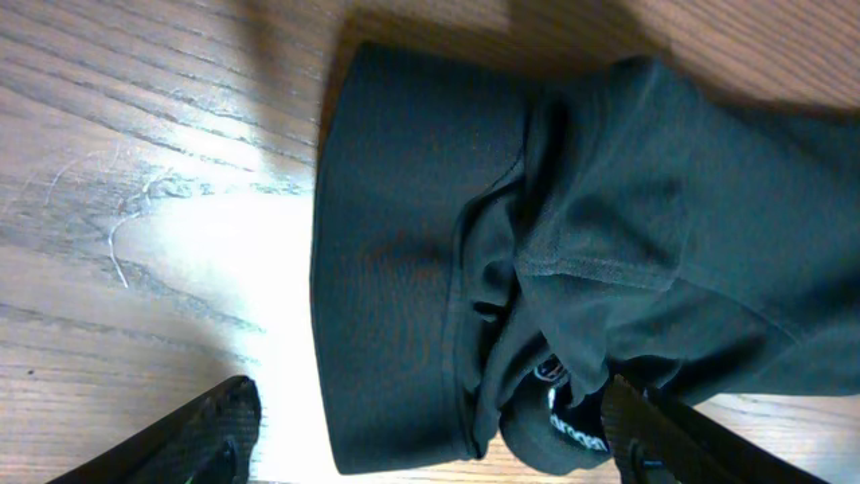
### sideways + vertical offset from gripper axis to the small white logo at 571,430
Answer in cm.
right by 6.7cm; down by 10.0cm

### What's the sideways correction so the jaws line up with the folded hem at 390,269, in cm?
left by 1.6cm

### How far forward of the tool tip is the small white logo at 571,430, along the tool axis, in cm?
7.7cm

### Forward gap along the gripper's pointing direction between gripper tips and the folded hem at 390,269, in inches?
3.1in

